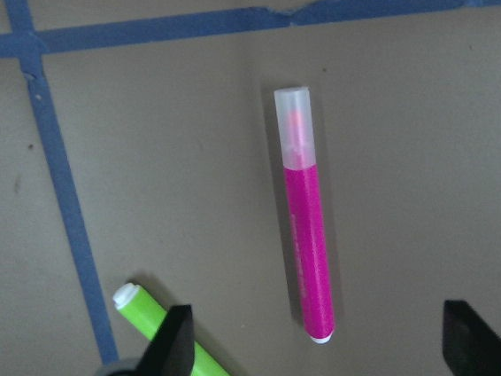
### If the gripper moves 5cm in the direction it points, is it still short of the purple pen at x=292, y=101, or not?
No.

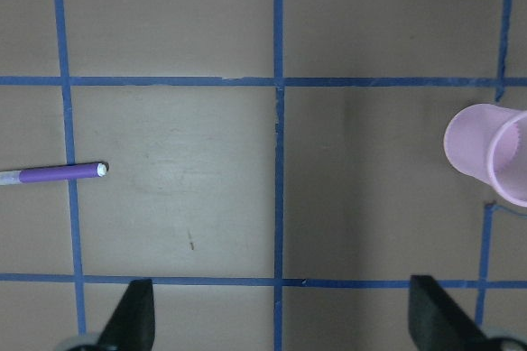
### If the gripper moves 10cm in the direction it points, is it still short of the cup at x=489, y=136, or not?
Yes.

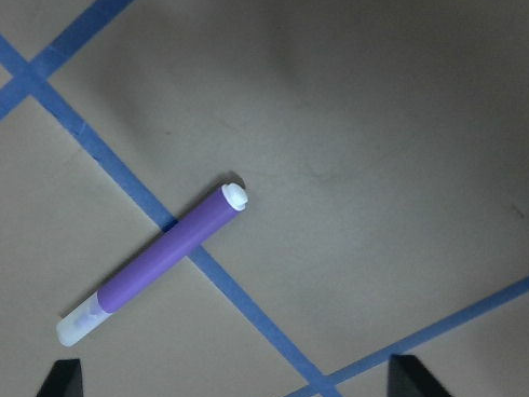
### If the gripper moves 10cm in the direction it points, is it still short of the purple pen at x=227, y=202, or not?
No.

